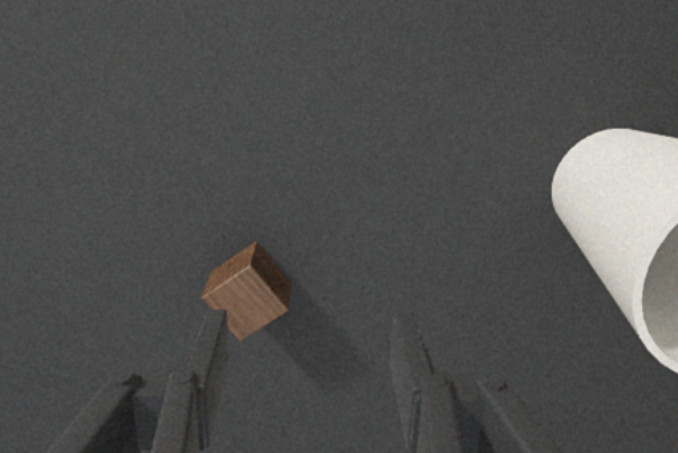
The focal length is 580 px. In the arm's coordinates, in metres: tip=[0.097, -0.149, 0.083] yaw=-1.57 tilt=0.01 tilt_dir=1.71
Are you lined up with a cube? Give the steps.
Cube: at (248, 291)
Going straight down, the gripper lands at: (314, 208)
Gap right in the image ≈ -0.031 m
Gap up in the image ≈ -0.032 m
Image right, in the arm's axes = (cos(yaw), sin(yaw)) = (cos(-1.57), sin(-1.57)) = (0.001, -1.000)
Image up, in the arm's axes = (-sin(yaw), cos(yaw)) = (1.000, 0.001)
Move = gap right · image right + gap up · image up = -0.031 · (0.001, -1.000) + (-0.032) · (1.000, 0.001) = (-0.032, 0.031) m
Target = tip + move = (0.097, -0.149) + (-0.032, 0.031) = (0.065, -0.118) m
Length of the move = √((-0.032)² + 0.031²) = 0.045 m
Lined up (within 0.02 m)? 0.045 ≥ 0.02, so no
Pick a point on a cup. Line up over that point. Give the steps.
Cup: at (626, 225)
Going straight down, the gripper lands at: (314, 208)
Gap right in the image ≈ 0.111 m
Gap up in the image ≈ 0.028 m, ignoring height (the point only appears below the landing spot because of the viewpoint)
Image right, in the arm's axes = (cos(yaw), sin(yaw)) = (cos(-1.57), sin(-1.57)) = (0.001, -1.000)
Image up, in the arm's axes = (-sin(yaw), cos(yaw)) = (1.000, 0.001)
Move = gap right · image right + gap up · image up = 0.111 · (0.001, -1.000) + 0.028 · (1.000, 0.001) = (0.028, -0.111) m
Target = tip + move = (0.097, -0.149) + (0.028, -0.111) = (0.125, -0.260) m
Length of the move = √(0.028² + (-0.111)²) = 0.114 m
Lined up before the move (within 0.02 m)? 0.114 ≥ 0.02, so no
